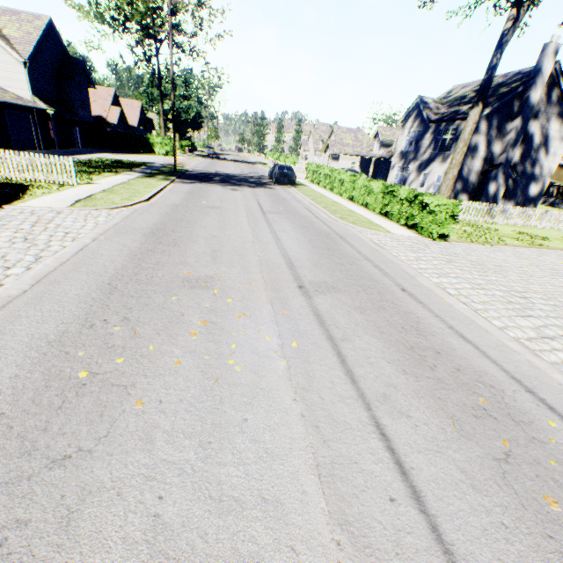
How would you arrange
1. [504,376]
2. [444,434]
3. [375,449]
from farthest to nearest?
[504,376]
[444,434]
[375,449]

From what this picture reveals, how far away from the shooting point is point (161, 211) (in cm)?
1122

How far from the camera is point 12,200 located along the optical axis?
10.2 meters

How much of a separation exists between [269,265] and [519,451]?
5.79 m

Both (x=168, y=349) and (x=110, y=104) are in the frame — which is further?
(x=110, y=104)

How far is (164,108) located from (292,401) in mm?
61313

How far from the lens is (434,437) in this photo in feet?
10.8

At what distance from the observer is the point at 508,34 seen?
13641mm

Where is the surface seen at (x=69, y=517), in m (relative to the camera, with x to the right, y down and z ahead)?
(-1.66, 1.86, 2.21)

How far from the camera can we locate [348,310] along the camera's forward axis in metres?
5.82

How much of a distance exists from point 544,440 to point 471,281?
5602 millimetres

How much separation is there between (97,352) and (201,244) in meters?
4.86

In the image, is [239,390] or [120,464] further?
[239,390]

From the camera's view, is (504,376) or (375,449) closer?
(375,449)

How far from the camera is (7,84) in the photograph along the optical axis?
24.1 m

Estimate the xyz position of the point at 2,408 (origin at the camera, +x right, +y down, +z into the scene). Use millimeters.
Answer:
(-2936, 1336, 2959)

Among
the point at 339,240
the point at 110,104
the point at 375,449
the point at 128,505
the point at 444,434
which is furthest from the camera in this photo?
the point at 110,104

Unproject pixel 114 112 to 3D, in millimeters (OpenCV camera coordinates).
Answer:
(-23947, -24326, 40438)

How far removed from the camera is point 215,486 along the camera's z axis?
2537 millimetres

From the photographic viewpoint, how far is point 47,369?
138 inches

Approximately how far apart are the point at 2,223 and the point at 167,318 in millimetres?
6945

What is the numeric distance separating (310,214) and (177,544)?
45.5 ft

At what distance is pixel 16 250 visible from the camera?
6.32 m
